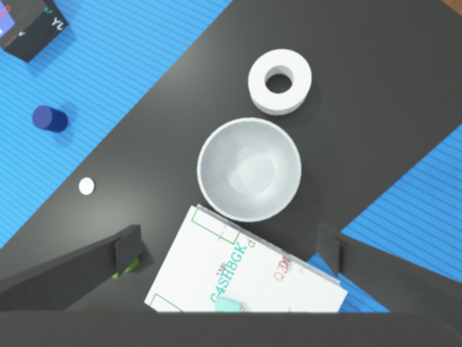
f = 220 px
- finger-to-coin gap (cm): 25.0
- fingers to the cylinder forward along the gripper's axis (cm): 16.0
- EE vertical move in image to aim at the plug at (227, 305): down
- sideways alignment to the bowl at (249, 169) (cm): right: 2.0
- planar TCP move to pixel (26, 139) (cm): left: 29.6 and up: 6.3
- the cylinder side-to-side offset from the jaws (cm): left: 23.5
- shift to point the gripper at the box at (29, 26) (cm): left: 26.5 and up: 20.9
